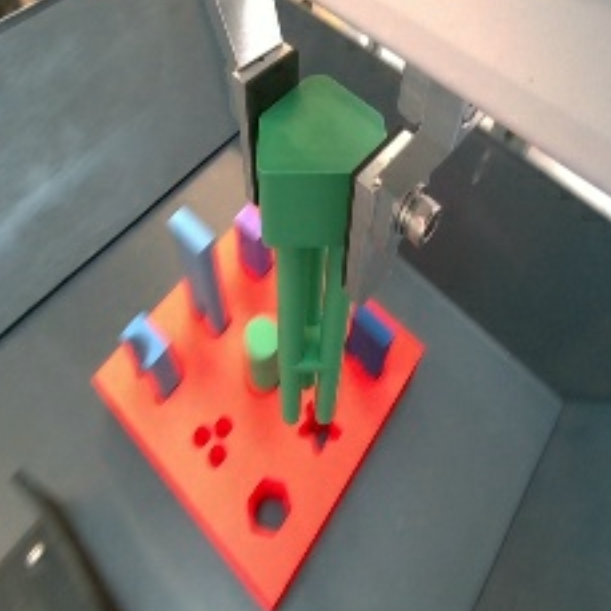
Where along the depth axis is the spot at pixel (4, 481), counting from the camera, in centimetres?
That's 39.5 centimetres.
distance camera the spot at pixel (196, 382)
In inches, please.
15.5 inches, roughly.
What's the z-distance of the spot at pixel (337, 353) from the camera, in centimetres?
The camera is 19.7 centimetres from the spot at pixel (337, 353).
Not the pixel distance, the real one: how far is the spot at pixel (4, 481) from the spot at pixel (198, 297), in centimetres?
It's about 23.5 centimetres.
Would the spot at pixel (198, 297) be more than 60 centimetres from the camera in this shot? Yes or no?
no
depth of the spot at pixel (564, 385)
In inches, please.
The spot at pixel (564, 385) sits about 17.6 inches away.
